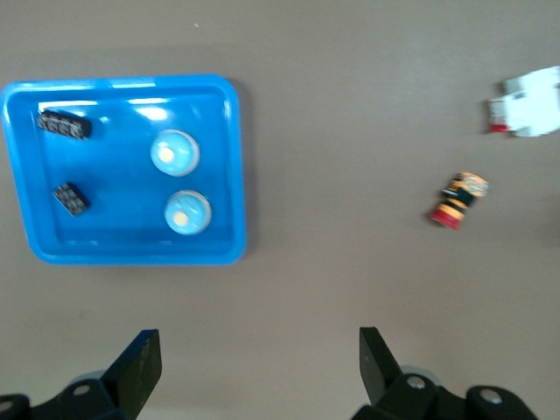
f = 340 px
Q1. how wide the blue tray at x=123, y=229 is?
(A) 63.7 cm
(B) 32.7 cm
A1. (B)

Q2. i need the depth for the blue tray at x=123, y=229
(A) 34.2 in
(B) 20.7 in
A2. (B)

